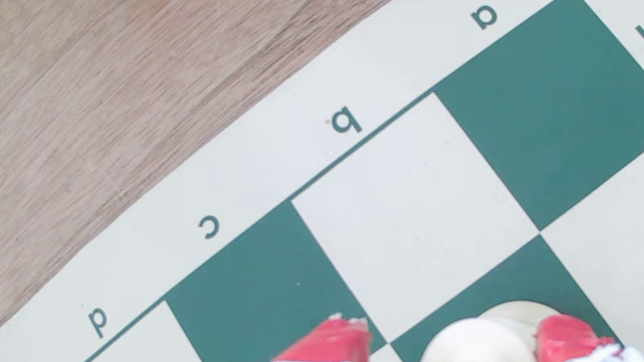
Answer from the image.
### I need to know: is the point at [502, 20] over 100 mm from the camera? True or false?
true

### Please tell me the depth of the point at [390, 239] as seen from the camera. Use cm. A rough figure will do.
16 cm, roughly.

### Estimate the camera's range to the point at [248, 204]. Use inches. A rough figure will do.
The camera is 7 in from the point at [248, 204].

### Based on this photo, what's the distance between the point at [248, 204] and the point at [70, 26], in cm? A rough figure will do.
8 cm

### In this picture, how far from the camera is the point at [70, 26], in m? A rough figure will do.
Depth: 0.20 m.

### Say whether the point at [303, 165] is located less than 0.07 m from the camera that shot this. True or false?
false

